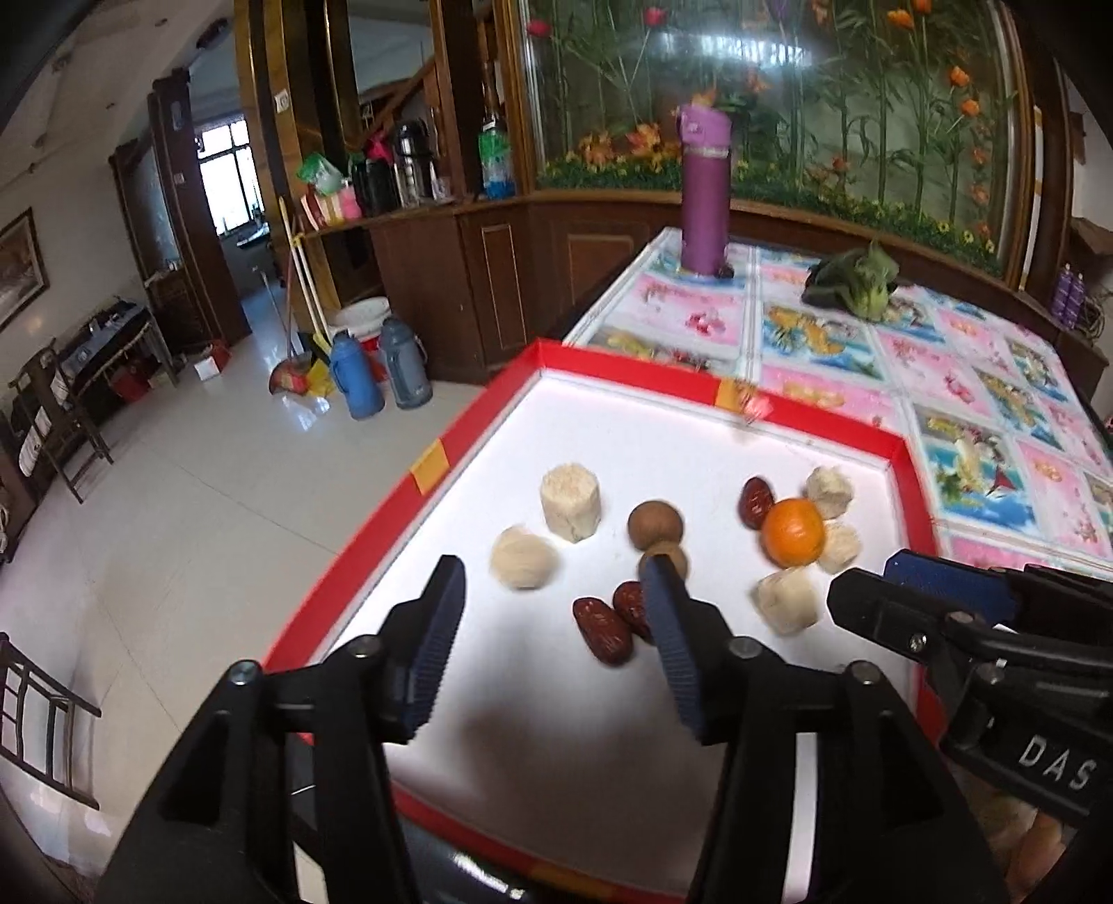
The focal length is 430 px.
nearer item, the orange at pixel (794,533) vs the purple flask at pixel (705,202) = the orange
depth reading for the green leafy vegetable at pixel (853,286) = 14.4 in
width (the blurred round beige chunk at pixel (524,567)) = 1.2 in
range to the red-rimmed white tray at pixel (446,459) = 8.5 in
